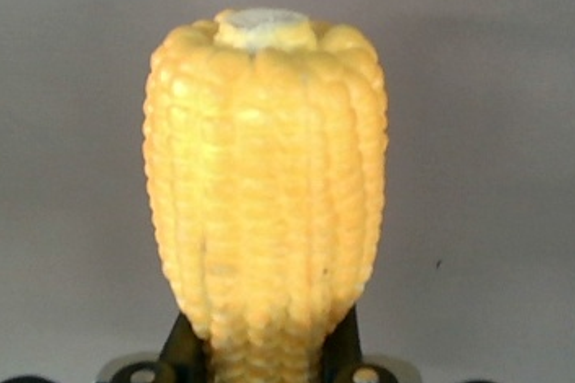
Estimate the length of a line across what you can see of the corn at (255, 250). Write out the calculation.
True size ~ 4.4 cm
Endpoints: (160, 250), (375, 250)
Apparent size = 375 - 160 = 215 px
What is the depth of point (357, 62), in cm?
12.2
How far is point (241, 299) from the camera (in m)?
0.121
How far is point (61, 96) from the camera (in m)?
0.250
